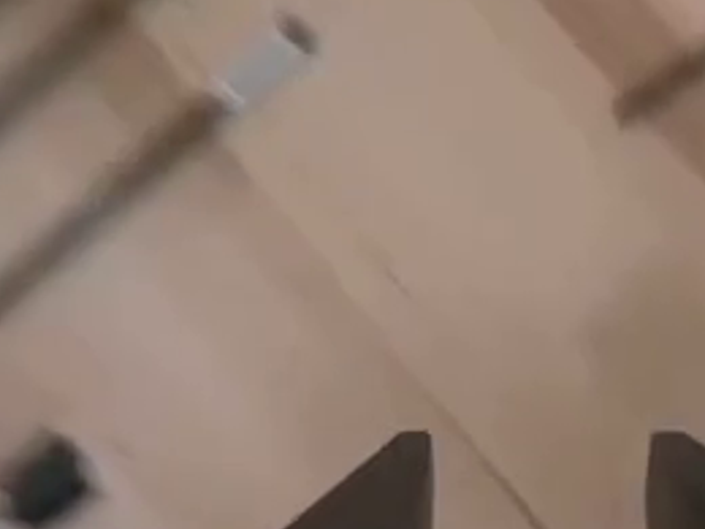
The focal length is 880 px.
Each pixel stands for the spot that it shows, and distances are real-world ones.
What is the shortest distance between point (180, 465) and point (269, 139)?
4.26 inches

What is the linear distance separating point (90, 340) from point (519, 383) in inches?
5.41

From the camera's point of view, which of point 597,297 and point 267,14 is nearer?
point 597,297

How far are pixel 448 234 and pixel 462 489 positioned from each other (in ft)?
0.269

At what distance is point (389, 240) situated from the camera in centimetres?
28.8

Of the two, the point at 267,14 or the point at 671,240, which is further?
the point at 267,14

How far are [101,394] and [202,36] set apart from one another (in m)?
0.120

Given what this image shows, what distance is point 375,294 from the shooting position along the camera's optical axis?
0.286 m

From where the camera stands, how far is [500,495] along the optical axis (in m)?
0.273

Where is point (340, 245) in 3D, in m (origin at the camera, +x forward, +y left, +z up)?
(0.289, 0.003, 0.006)

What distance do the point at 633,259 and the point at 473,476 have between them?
0.087 metres

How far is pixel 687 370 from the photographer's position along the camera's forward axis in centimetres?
27.3

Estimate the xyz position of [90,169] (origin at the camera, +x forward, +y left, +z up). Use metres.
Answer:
(0.300, 0.083, 0.030)

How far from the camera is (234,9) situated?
0.302 meters

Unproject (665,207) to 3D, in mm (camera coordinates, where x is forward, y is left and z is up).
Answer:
(280, -103, 19)

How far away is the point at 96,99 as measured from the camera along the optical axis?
0.303 meters

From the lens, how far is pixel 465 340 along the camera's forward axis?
0.281 m

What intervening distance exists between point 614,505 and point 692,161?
0.115 m

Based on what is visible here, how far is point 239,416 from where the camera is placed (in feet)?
0.935

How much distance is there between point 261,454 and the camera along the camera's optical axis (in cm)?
28.3
